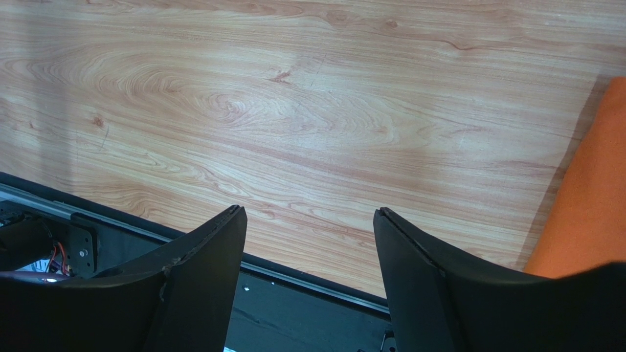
In this photo, of the spot at pixel column 356, row 245 and the spot at pixel column 462, row 333, the more distant one is the spot at pixel column 356, row 245.
In this image, the depth of the spot at pixel column 500, row 301 is roughly five centimetres.
In camera coordinates, the spot at pixel column 165, row 281 has a depth of seven centimetres.
In camera coordinates, the spot at pixel column 160, row 174 has a depth of thirty-nine centimetres.
From the viewpoint of this photo, the spot at pixel column 264, row 265 is thirty-seven centimetres away.
From where the picture was taken, the spot at pixel column 101, row 307 is about five centimetres away.
The distance from the spot at pixel column 160, row 174 to the spot at pixel column 165, row 281 is thirty-five centimetres.
The spot at pixel column 500, row 301 and the spot at pixel column 462, row 333 are two centimetres apart.
